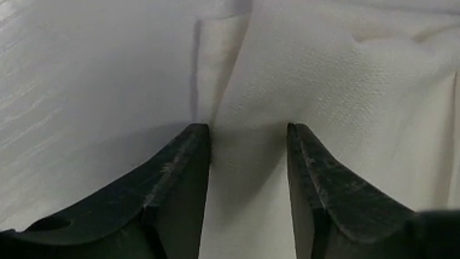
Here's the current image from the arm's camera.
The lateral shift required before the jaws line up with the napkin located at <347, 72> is 3 cm to the right.
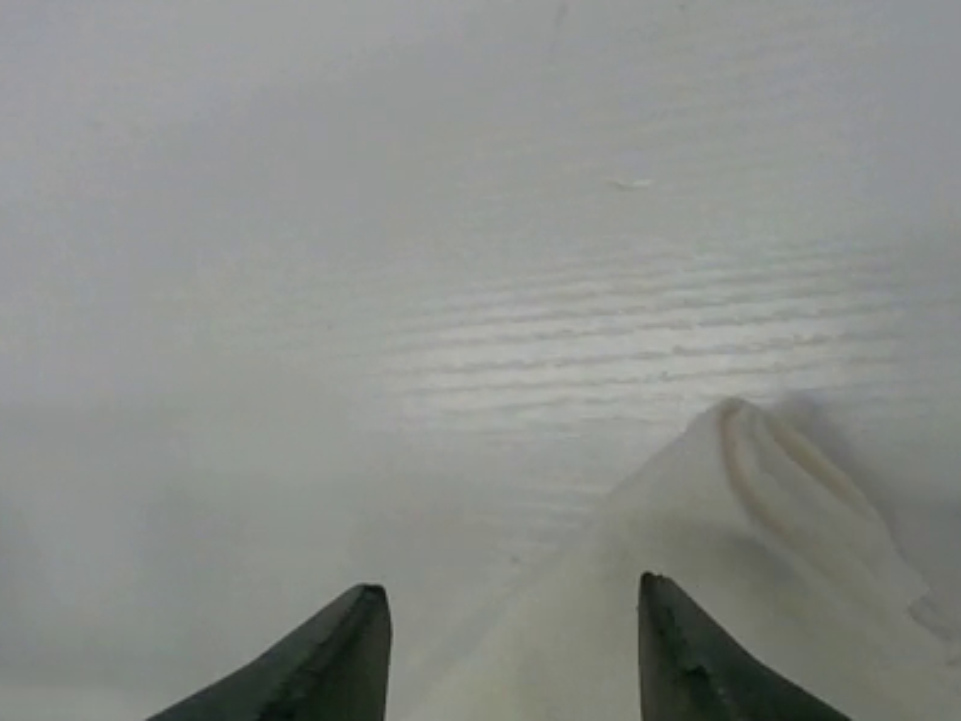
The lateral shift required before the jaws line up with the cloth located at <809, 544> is 6 cm to the right.
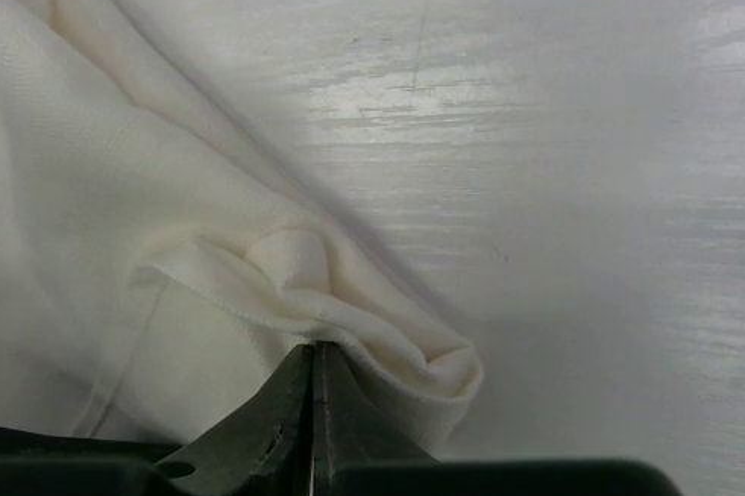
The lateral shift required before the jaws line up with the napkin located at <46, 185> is 7 cm to the left.
